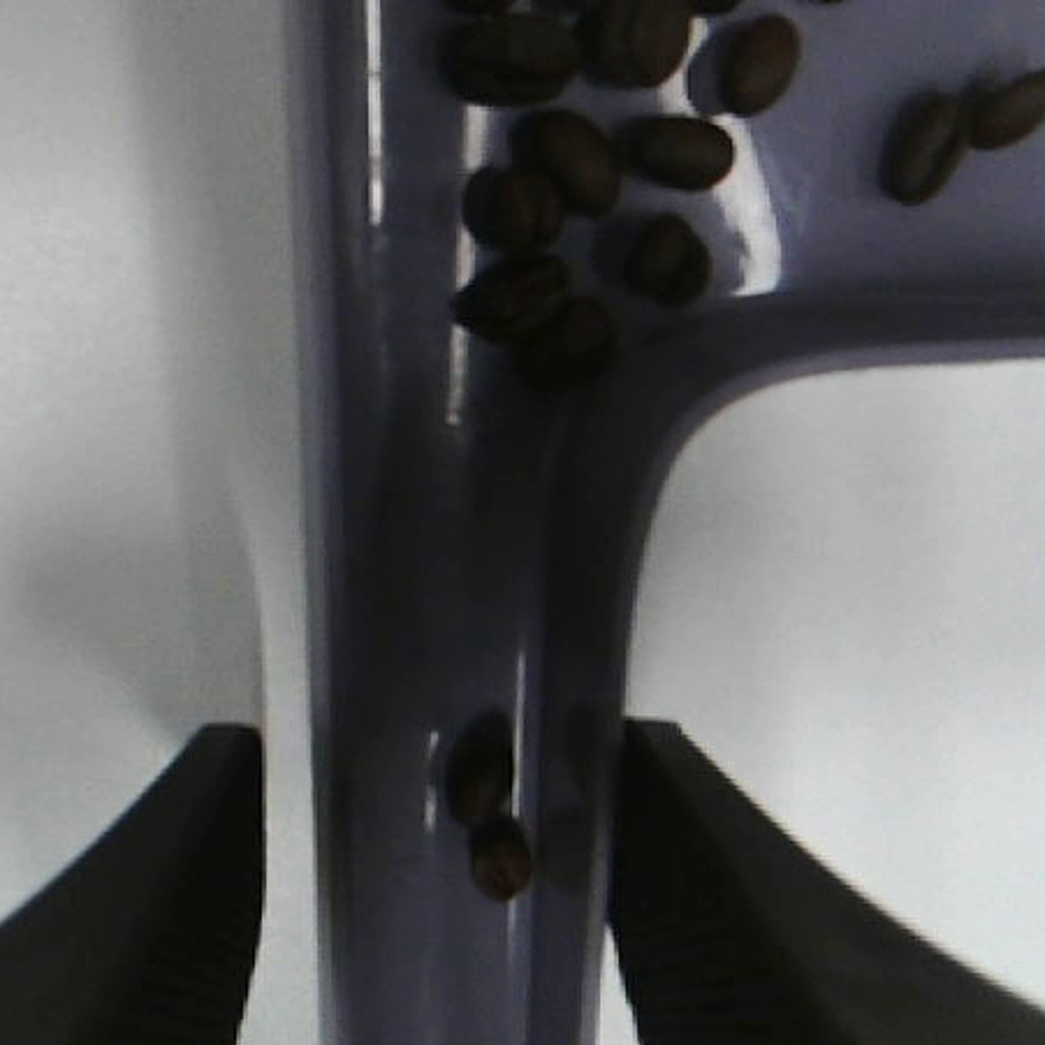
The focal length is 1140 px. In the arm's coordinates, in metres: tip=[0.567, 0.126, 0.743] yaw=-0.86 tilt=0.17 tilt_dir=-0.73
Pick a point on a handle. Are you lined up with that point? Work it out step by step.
Handle: at (439, 580)
Spot straight below the gripper: (413, 742)
Offset right in the picture ≈ 0.002 m
Offset up in the picture ≈ 0.019 m
Picture right, in the arm's axes = (cos(yaw), sin(yaw)) = (cos(-0.86), sin(-0.86)) = (0.652, -0.758)
Picture up, in the arm's axes = (-sin(yaw), cos(yaw)) = (0.758, 0.652)
Move = offset right × picture right + offset up × picture up = 0.002 × (0.652, -0.758) + 0.019 × (0.758, 0.652) = (0.016, 0.011) m
Target = tip + move = (0.567, 0.126) + (0.016, 0.011) = (0.583, 0.137) m
Length of the move = √(0.016² + 0.011²) = 0.019 m
Lined up (within 0.02 m)? 0.019 < 0.02, so yes
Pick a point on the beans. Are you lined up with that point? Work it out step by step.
Beans: at (589, 165)
Spot straight below the gripper: (413, 742)
Offset right in the picture ≈ 0.016 m
Offset up in the picture ≈ 0.064 m
Picture right, in the arm's axes = (cos(yaw), sin(yaw)) = (cos(-0.86), sin(-0.86)) = (0.652, -0.758)
Picture up, in the arm's axes = (-sin(yaw), cos(yaw)) = (0.758, 0.652)
Move = offset right × picture right + offset up × picture up = 0.016 × (0.652, -0.758) + 0.064 × (0.758, 0.652) = (0.059, 0.030) m
Target = tip + move = (0.567, 0.126) + (0.059, 0.030) = (0.626, 0.156) m
Length of the move = √(0.059² + 0.030²) = 0.066 m
Lined up (within 0.02 m)? 0.066 ≥ 0.02, so no
